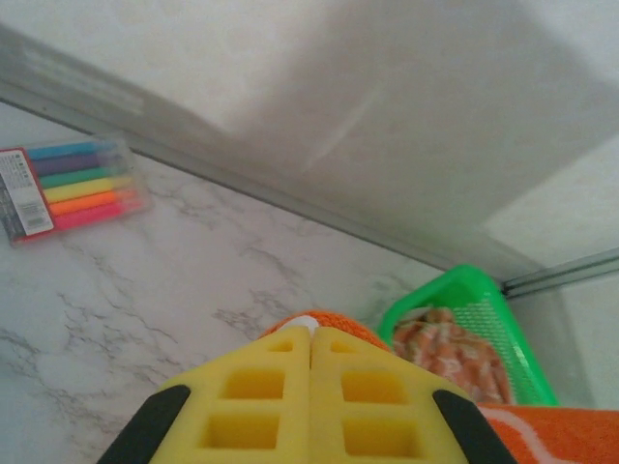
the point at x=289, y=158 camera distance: 497 millimetres
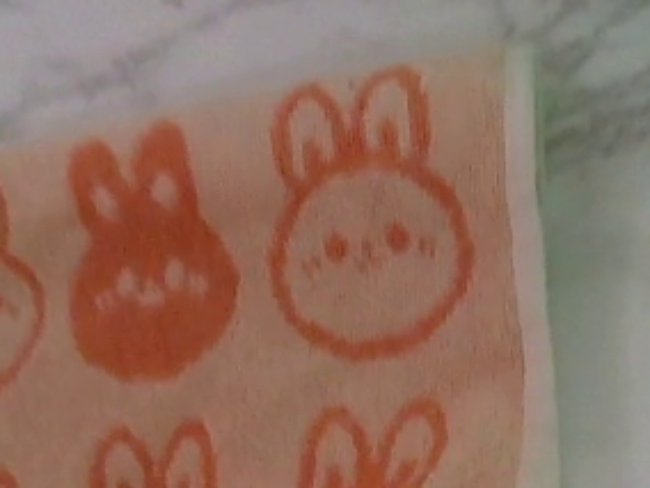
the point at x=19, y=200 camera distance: 242 millimetres
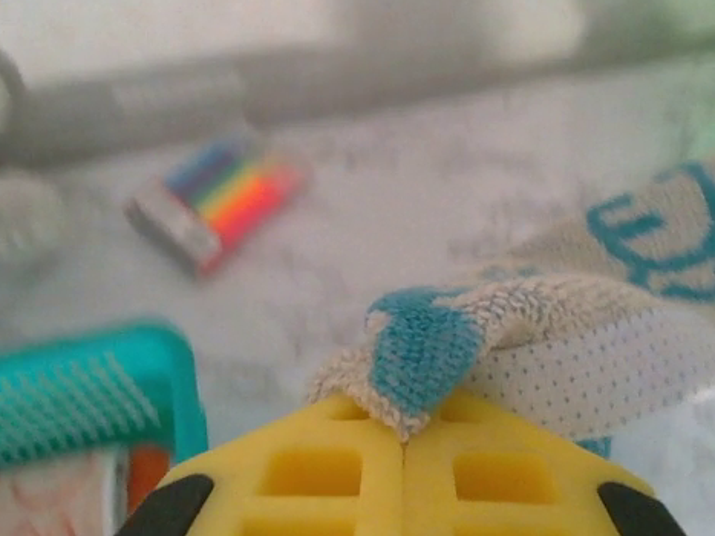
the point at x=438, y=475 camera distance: 68 millimetres
